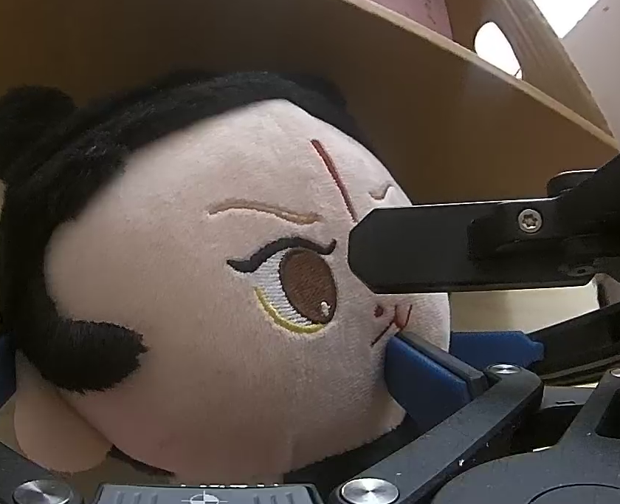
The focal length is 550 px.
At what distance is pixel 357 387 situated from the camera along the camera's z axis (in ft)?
0.427

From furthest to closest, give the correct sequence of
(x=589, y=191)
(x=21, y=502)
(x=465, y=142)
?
(x=465, y=142) → (x=589, y=191) → (x=21, y=502)

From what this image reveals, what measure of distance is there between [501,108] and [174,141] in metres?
0.170

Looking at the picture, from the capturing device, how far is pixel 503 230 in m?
0.111

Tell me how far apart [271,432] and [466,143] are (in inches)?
7.16

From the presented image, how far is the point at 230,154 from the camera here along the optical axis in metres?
0.125

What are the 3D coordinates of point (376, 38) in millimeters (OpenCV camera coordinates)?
(28, -80, 201)

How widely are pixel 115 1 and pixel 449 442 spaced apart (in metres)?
0.177

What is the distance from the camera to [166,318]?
11.4cm

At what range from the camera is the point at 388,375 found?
134 mm

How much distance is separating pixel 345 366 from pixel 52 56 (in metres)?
0.163

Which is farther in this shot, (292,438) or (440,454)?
(292,438)

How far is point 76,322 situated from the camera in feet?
0.372

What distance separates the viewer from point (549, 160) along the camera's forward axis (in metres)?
0.271

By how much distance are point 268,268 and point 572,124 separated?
0.201 metres

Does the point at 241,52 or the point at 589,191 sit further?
the point at 241,52

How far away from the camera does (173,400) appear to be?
0.378 ft

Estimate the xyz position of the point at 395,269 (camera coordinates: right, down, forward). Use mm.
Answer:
(19, 4, 124)

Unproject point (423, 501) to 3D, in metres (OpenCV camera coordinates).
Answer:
(0.017, 0.033, 0.069)

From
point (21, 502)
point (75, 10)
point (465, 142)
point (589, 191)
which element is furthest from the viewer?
point (465, 142)

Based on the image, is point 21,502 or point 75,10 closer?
point 21,502

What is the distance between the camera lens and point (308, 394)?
12.4 centimetres

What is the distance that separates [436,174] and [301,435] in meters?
0.180
